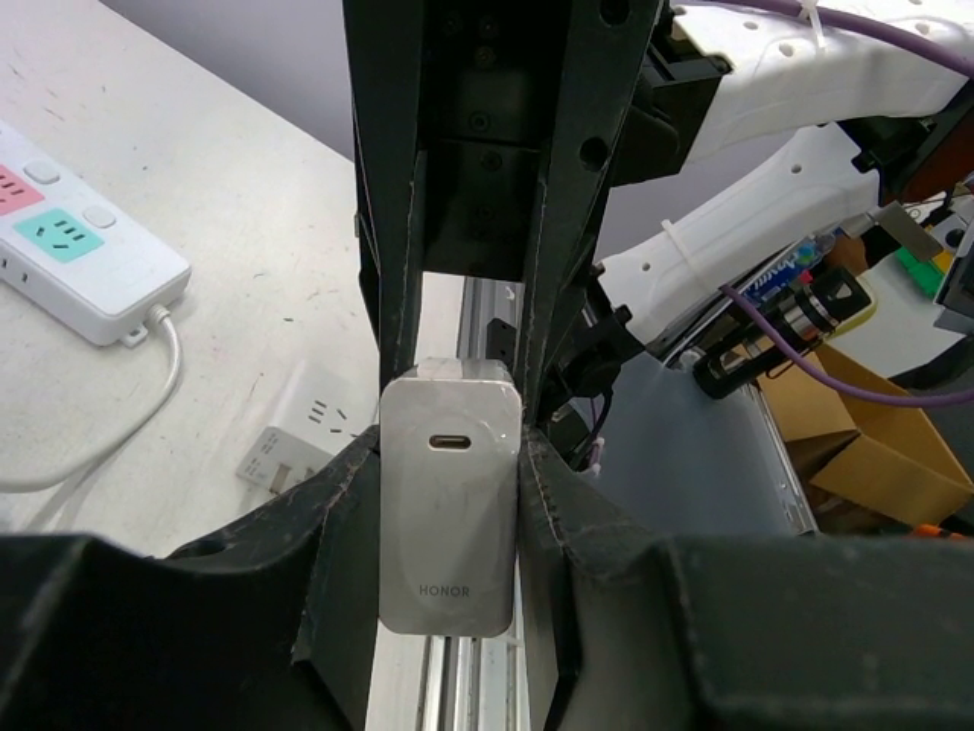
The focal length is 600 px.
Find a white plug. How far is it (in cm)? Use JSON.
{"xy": [315, 418], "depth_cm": 35.1}
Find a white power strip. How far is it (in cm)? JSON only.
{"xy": [76, 255], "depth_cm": 35.2}
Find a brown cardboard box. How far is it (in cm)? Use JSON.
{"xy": [871, 460], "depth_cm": 100.2}
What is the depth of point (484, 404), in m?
0.122
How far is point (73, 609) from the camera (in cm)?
3.5
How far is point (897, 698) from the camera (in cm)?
2.9
